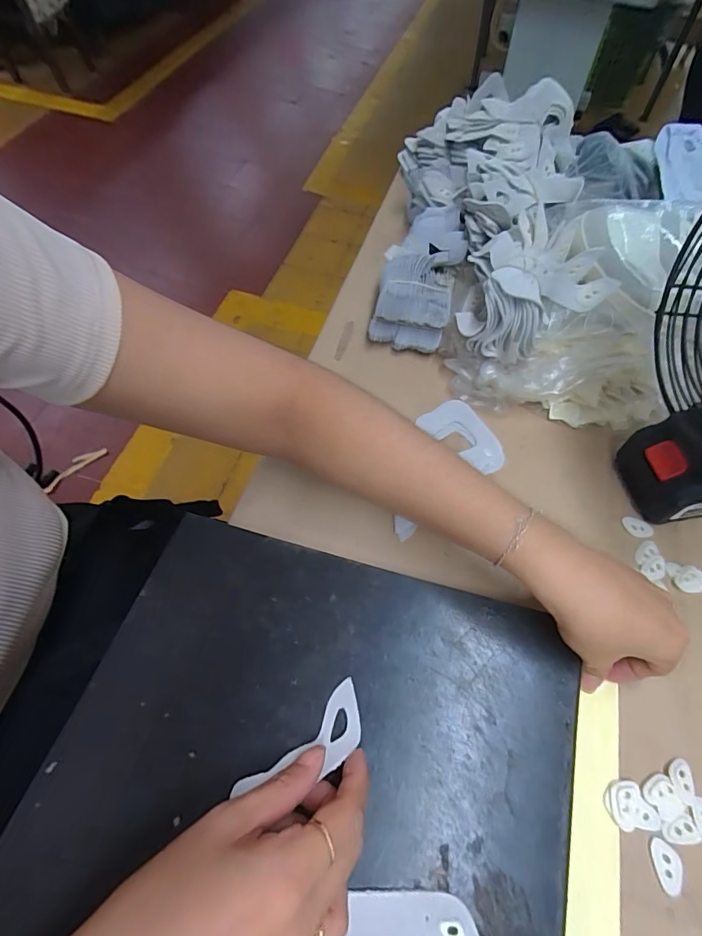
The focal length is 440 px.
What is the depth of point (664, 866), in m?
0.26
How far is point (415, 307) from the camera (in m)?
0.42
